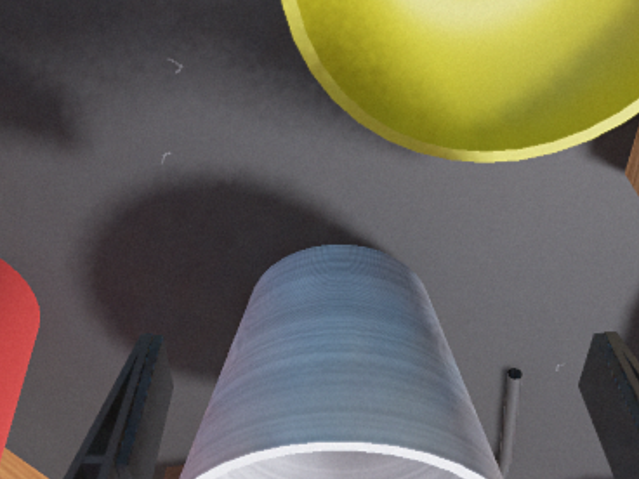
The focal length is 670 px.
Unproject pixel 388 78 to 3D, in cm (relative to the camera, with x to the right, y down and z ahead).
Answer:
(1.7, -3.9, 16.2)

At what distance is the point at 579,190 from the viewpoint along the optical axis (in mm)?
203

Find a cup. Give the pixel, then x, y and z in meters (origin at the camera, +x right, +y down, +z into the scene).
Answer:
(341, 387), at (0.005, 0.035, 0.161)

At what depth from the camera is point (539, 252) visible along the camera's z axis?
219 millimetres

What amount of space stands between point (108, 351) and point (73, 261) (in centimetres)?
4.5

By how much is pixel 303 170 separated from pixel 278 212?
18 millimetres

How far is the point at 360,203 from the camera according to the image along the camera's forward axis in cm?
20.8

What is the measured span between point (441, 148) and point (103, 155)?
101 mm

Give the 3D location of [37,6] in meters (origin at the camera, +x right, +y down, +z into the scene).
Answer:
(-0.072, -0.060, 0.170)

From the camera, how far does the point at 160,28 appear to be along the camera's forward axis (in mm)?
173

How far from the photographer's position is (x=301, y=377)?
0.165 m

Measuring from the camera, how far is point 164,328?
0.803 feet

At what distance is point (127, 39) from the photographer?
0.573 feet

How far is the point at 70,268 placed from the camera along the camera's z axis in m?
0.227

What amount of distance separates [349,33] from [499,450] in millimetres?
202
